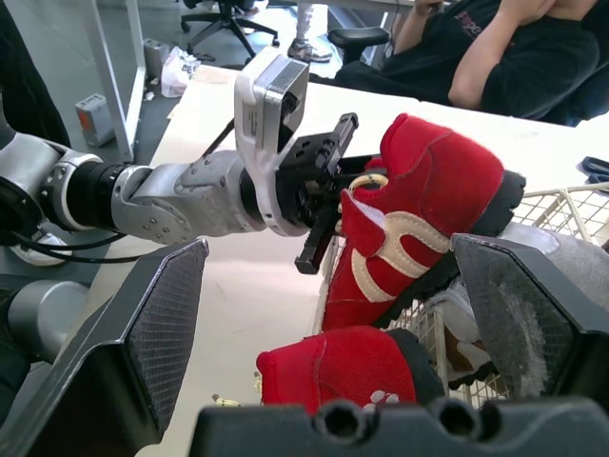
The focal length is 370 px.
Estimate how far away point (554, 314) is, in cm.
6.4
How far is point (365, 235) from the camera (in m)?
0.177
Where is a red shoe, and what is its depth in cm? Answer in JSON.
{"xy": [371, 367], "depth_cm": 14.6}
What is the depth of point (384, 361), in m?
0.147
